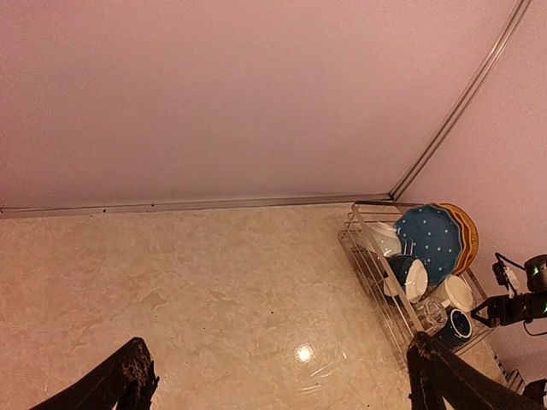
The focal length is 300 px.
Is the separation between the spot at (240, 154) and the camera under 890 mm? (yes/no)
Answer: Yes
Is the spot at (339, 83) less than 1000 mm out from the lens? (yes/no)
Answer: Yes
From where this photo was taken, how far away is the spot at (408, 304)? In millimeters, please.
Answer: 497 mm
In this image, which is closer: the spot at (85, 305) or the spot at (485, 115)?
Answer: The spot at (85, 305)
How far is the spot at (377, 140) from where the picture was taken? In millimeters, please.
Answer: 756 mm
